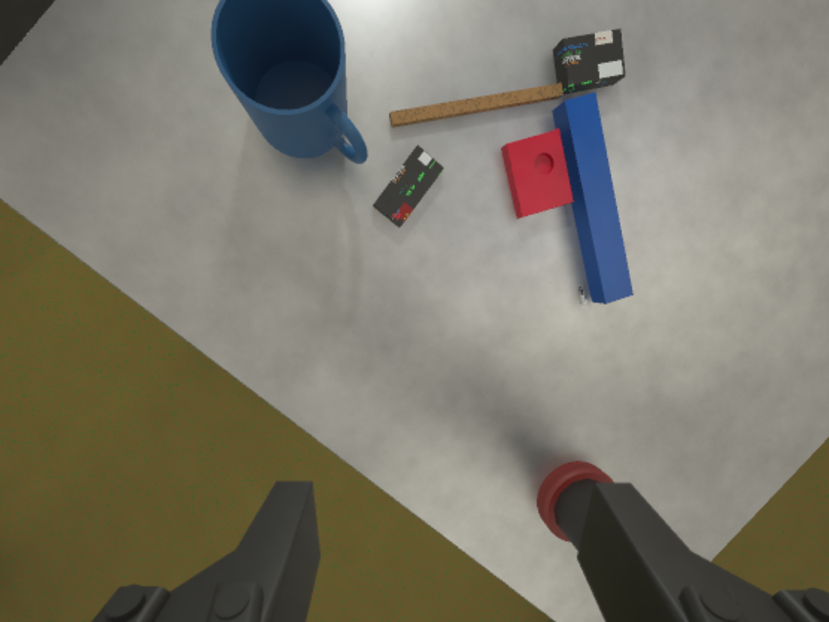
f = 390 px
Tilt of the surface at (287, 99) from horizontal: 0°
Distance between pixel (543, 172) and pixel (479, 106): 0.087 m
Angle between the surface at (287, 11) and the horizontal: 90°
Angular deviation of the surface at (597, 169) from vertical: 90°
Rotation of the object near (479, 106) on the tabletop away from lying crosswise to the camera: 11°
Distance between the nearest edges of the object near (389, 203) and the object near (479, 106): 0.021 m
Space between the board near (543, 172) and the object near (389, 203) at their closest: 0.062 m
